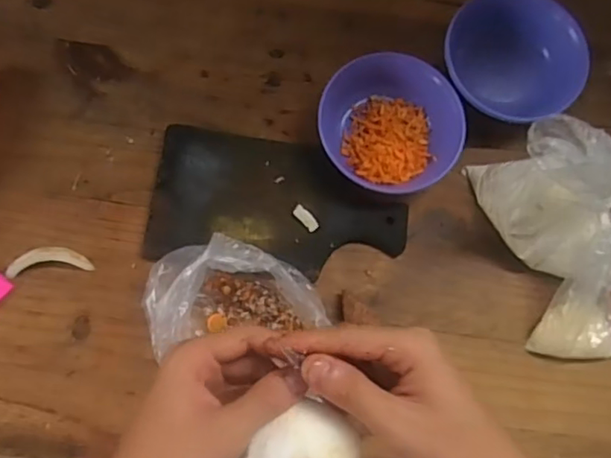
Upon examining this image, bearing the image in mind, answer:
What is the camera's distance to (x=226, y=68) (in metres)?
0.652

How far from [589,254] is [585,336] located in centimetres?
8.8

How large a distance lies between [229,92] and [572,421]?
50.1 cm

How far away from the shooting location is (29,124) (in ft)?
1.968

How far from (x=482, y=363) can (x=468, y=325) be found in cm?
4.0

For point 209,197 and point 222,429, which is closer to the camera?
point 222,429

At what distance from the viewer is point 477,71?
0.695m

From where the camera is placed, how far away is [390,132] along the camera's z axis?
2.093 feet

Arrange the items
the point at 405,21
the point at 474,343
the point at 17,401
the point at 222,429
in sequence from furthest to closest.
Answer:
the point at 405,21 > the point at 474,343 > the point at 17,401 > the point at 222,429

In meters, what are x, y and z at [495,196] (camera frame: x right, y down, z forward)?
(0.202, -0.035, 0.630)

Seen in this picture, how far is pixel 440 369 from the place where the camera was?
31.7 cm

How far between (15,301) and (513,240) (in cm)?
50.8

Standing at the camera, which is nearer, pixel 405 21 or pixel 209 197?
pixel 209 197

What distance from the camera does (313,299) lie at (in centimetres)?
55.8

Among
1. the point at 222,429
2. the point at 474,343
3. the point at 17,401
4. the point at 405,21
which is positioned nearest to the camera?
the point at 222,429

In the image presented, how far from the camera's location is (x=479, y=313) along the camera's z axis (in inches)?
24.71

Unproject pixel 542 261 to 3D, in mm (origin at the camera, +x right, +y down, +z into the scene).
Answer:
(246, 34, 624)

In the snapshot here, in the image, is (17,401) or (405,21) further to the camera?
(405,21)

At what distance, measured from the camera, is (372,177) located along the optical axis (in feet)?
2.025

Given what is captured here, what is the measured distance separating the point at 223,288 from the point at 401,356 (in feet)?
0.983

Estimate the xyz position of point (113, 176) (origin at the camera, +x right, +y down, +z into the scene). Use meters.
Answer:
(-0.205, -0.057, 0.608)

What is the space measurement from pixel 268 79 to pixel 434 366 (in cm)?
43.1

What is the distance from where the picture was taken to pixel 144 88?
633 millimetres
